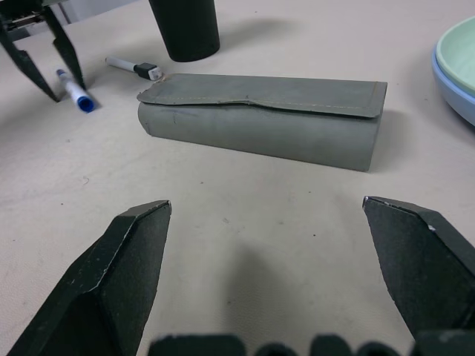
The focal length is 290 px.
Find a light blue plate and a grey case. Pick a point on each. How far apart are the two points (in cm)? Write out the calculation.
Light blue plate: at (448, 85), depth ≈ 14.6 cm
Grey case: at (260, 111), depth ≈ 16.0 cm
Offset across the image ≈ 9.5 cm
Depth offset = 16.0 - 14.6 = 1.4 cm
Straight-line distance = √(offset across the image² + depth offset²) = √(9.5² + 1.4²) = 9.6 cm
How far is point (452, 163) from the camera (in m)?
0.148
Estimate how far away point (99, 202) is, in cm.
17.2
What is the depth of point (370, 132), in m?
0.139
